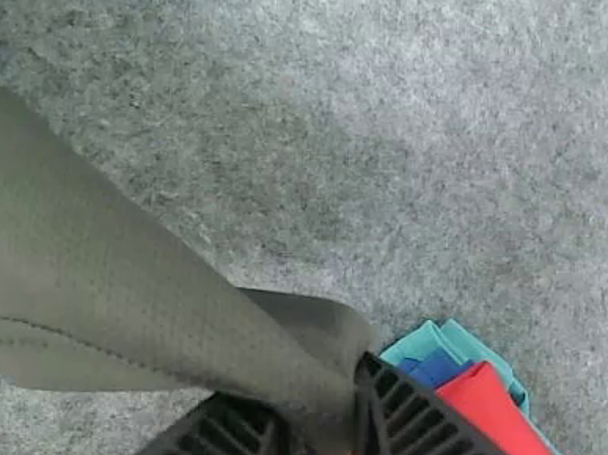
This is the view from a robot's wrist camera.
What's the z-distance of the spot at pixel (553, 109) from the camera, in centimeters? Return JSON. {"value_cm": 32.0}
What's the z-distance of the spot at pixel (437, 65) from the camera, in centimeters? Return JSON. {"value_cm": 30.4}
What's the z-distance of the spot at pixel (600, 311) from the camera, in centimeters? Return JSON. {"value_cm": 33.5}
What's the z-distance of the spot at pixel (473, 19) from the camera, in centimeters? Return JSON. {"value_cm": 30.7}
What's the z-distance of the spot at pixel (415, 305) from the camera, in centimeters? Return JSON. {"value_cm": 30.9}
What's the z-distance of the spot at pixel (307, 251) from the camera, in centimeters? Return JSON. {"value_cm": 29.5}
